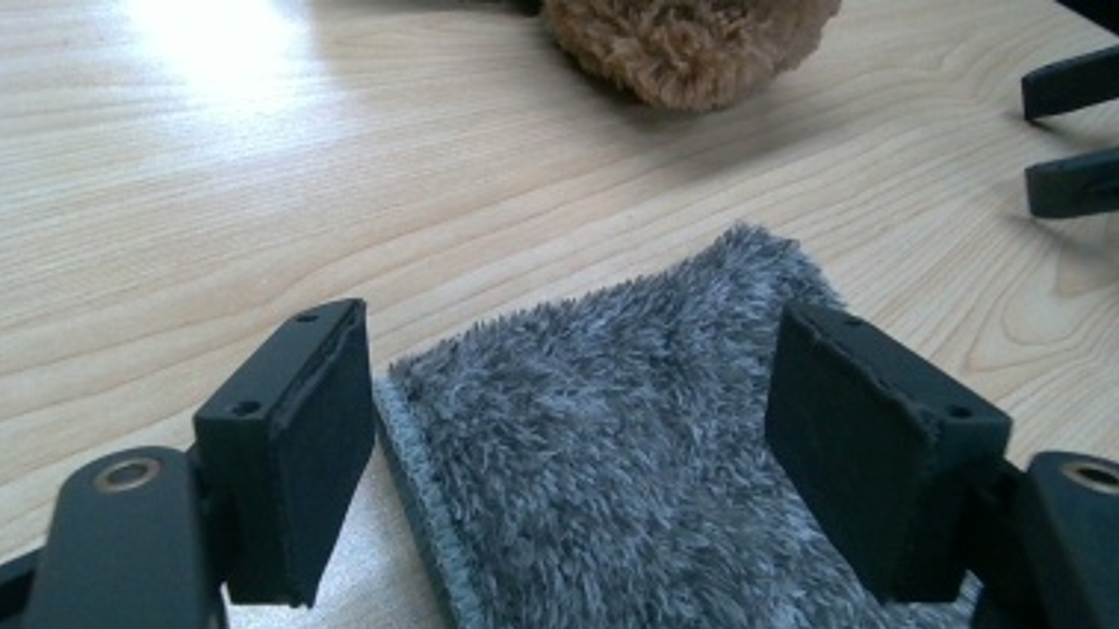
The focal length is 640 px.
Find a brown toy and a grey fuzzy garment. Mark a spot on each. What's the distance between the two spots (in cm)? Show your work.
Brown toy: at (689, 51), depth ~ 21.4 cm
Grey fuzzy garment: at (648, 583), depth ~ 13.3 cm
Gap across the image ~ 15.2 cm
Depth gap = 21.4 - 13.3 = 8.1 cm
Straight-line distance = sqrt(gap across the image**2 + depth gap**2) = sqrt(15.2**2 + 8.1**2) = 17.2 cm
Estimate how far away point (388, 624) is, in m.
0.13
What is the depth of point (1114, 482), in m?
0.07
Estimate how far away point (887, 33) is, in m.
0.35
